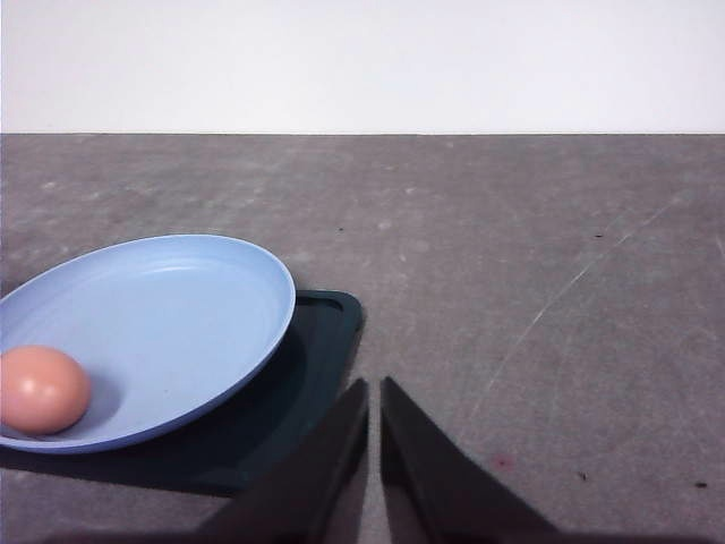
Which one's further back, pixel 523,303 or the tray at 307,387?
pixel 523,303

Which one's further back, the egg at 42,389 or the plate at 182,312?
the plate

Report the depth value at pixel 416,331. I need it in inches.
13.5 inches

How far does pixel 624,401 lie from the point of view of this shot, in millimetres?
282 millimetres

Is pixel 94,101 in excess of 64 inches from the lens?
no

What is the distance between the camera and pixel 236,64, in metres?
0.685 metres

